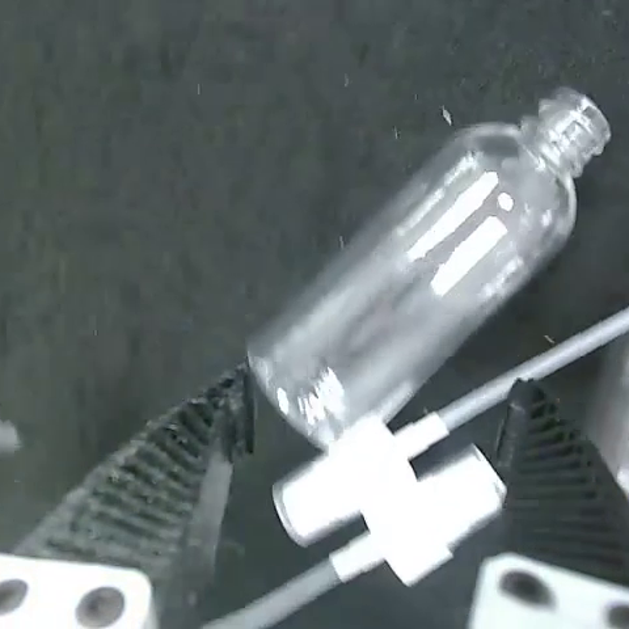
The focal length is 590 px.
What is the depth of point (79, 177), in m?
0.19
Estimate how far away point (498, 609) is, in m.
0.07
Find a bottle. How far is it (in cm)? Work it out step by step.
Location: (484, 215)
Edge pixels: (386, 207), (492, 313)
Span in the image = sqrt((492 - 386)^2 + (313 - 207)^2) = 150 px
Actual span: about 4.3 cm
Depth = focal length * actual span / span in the image = 590 * 4.3 / 150 = 16.9 cm
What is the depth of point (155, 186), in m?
0.19
